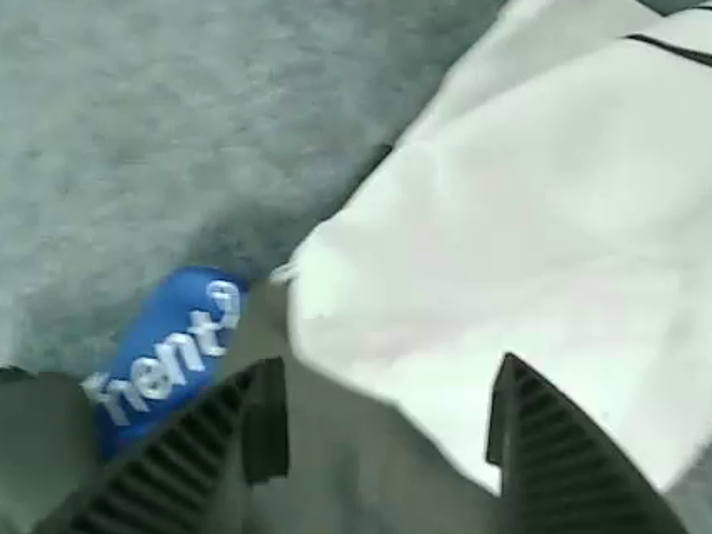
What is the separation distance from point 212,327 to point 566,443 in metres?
0.14

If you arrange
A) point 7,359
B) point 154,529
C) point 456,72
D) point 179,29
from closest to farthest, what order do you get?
point 154,529, point 456,72, point 179,29, point 7,359

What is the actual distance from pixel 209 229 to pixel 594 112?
0.14 m

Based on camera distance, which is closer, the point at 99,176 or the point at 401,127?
the point at 401,127

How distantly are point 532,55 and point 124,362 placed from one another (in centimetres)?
16.0

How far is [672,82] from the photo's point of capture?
20.0 cm

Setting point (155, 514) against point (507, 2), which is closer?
point (155, 514)

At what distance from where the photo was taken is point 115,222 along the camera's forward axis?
0.28 meters

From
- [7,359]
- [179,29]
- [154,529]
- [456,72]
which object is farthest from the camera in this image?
[7,359]

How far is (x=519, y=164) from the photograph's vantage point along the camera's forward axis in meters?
0.20

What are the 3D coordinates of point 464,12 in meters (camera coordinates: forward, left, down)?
(0.242, -0.035, -0.082)

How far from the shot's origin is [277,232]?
0.26 metres

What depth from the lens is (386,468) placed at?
0.21 metres

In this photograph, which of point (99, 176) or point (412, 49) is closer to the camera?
point (412, 49)

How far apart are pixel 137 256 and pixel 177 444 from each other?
0.588ft

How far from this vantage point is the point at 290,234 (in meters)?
0.26

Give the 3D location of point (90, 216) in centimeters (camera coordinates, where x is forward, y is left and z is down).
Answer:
(27.7, 9.9, -1.9)

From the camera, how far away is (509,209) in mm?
201

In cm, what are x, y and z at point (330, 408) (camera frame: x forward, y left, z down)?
(20.8, 0.7, 3.9)

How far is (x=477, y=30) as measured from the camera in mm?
241

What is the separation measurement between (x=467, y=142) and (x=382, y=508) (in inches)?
3.98

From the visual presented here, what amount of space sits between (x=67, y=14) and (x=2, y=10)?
0.03 m

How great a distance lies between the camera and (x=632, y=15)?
0.749ft
